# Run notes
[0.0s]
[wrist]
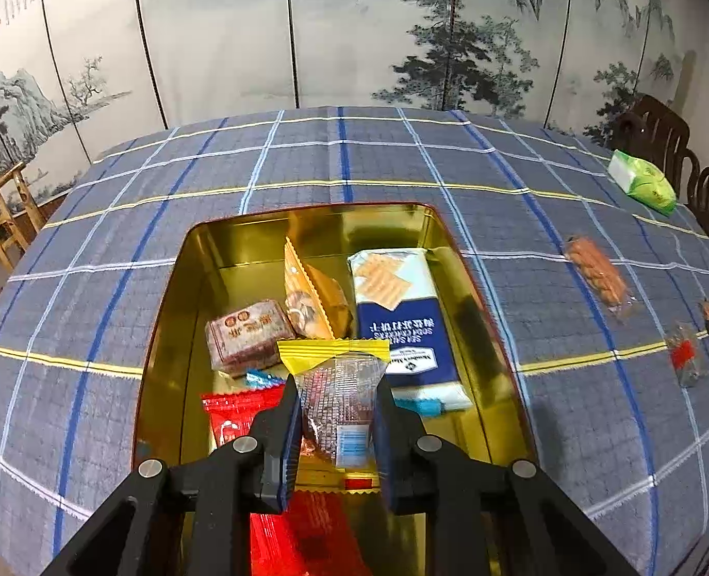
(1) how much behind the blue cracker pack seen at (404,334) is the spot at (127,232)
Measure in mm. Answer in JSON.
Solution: {"value_mm": 95}
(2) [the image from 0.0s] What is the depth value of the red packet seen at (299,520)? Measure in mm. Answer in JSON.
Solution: {"value_mm": 114}
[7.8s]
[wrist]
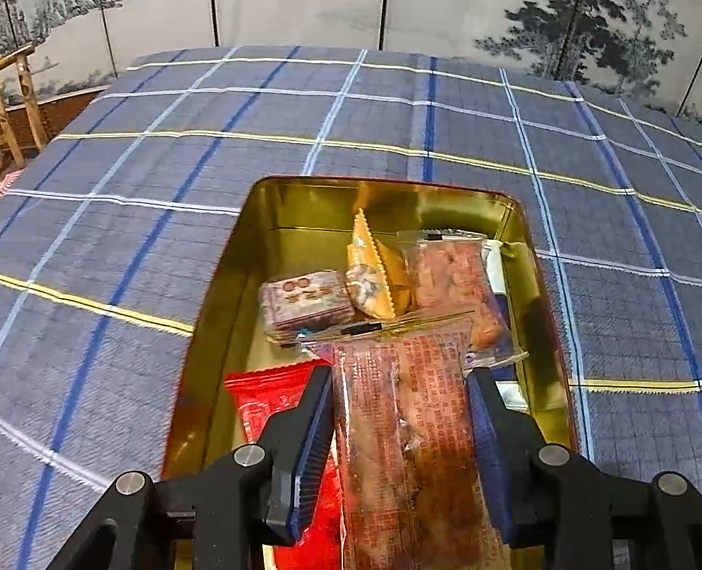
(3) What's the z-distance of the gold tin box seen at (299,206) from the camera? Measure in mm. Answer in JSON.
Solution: {"value_mm": 276}
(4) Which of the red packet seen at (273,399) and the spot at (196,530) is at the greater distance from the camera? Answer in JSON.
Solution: {"value": "red packet seen at (273,399)"}
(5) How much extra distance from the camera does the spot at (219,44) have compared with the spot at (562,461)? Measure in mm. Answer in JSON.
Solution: {"value_mm": 966}
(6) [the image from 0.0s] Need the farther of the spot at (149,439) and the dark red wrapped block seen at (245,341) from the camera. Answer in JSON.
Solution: {"value": "dark red wrapped block seen at (245,341)"}
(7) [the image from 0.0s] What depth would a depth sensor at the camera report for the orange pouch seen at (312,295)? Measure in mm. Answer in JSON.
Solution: {"value_mm": 167}
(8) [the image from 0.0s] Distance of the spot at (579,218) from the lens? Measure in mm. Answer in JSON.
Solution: {"value_mm": 308}
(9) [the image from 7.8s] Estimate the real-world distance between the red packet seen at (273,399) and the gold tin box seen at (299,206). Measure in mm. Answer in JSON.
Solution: {"value_mm": 141}
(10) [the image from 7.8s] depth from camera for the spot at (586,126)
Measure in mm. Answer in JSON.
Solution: {"value_mm": 426}
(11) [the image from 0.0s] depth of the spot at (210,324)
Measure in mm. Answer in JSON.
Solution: {"value_mm": 175}
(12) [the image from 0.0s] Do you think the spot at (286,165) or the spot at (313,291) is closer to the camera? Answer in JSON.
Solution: {"value": "spot at (313,291)"}
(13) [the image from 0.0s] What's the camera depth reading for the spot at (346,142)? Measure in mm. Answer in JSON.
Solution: {"value_mm": 395}
